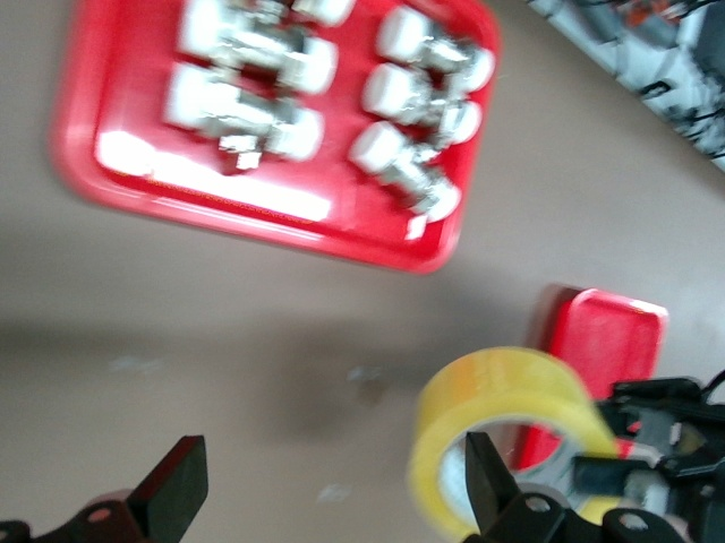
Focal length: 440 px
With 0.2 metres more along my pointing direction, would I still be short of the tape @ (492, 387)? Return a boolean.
False
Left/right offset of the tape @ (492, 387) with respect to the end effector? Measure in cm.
Right by 8.8 centimetres
